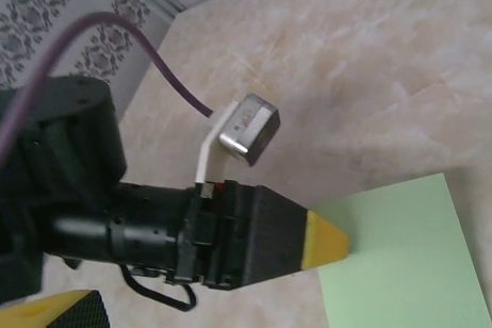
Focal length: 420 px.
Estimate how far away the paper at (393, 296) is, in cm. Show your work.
Actual size ≈ 10.7 cm
Opposite edges: (325, 306), (479, 284)
Size in pixels = √((479 - 325)² + (306 - 284)²) = 156 px
Depth = focal length · actual size / size in pixels = 420 · 10.7 / 156 = 28.8 cm
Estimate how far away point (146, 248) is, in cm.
24.0
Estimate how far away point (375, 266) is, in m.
0.294
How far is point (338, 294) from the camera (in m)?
0.300
